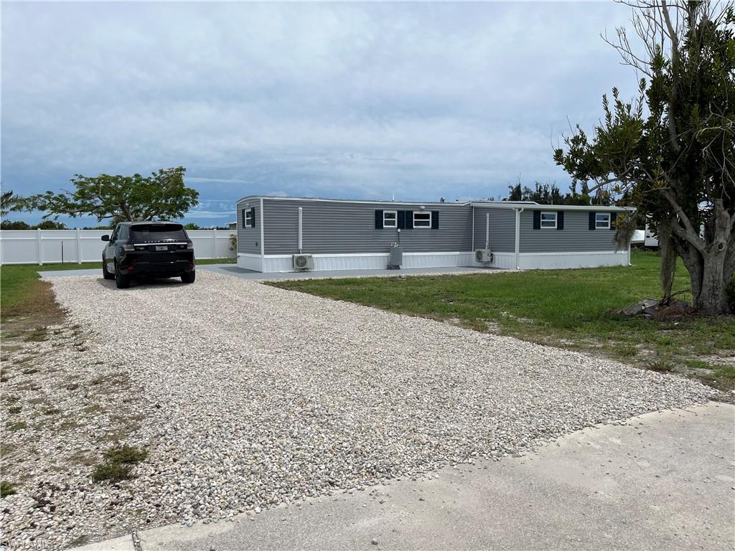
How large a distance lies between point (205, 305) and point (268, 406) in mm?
6821

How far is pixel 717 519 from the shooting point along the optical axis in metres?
2.76

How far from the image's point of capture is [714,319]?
8.34 m

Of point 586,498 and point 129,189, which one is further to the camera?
point 129,189

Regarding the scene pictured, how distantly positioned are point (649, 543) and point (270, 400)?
2.93 meters

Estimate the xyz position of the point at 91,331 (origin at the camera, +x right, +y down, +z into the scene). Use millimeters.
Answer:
(-4035, 813, 7945)

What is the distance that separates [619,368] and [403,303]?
5775mm

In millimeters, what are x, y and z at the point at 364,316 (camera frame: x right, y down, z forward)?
(-43, 714, 9398)

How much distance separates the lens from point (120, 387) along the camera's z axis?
5.03m

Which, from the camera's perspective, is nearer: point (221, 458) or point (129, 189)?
point (221, 458)

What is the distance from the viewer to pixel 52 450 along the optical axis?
362 centimetres

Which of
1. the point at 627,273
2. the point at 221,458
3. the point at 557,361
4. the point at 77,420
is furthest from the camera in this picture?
the point at 627,273

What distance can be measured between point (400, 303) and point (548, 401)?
662 centimetres

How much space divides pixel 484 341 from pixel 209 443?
4.40 metres

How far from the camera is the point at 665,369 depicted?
18.7 ft

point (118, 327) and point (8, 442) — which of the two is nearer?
point (8, 442)

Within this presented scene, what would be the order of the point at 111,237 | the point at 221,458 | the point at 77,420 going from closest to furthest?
the point at 221,458, the point at 77,420, the point at 111,237

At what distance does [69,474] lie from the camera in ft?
10.6

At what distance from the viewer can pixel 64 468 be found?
3.32 meters

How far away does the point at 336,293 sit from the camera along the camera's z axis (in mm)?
12906

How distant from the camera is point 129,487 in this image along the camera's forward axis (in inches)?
121

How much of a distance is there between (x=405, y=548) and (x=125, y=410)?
283 centimetres

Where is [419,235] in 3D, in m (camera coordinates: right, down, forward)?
(2.10, -1.61, 21.97)
